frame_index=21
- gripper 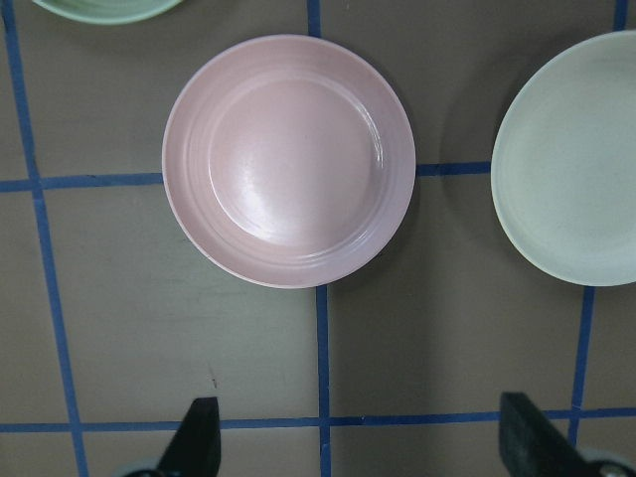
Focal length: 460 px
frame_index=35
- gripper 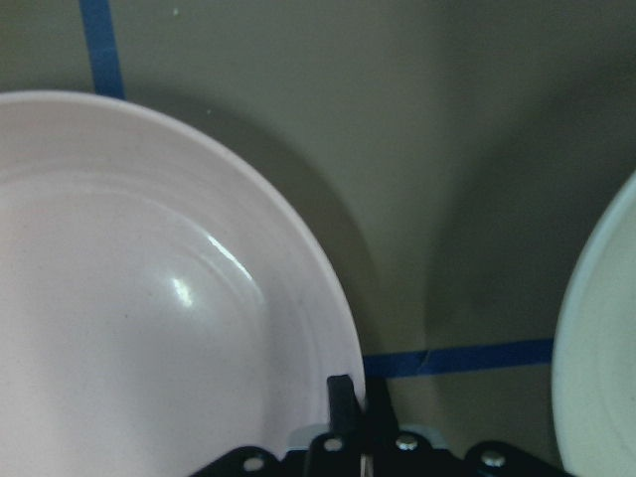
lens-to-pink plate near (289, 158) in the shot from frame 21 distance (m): 0.387
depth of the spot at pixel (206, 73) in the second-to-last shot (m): 0.352
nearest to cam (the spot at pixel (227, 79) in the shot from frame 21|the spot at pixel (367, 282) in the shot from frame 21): spot at pixel (227, 79) in the shot from frame 21
